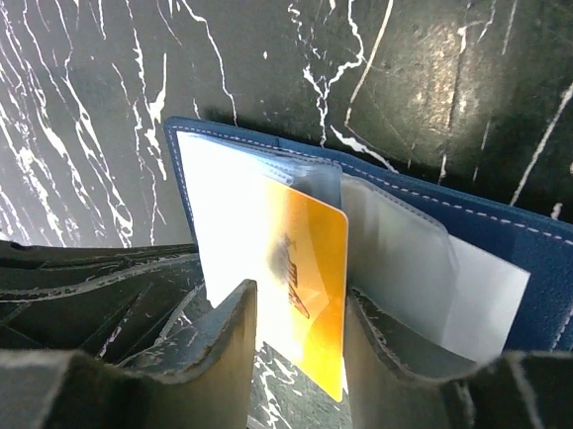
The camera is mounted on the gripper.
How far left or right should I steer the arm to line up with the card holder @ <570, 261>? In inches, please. 2.6 right
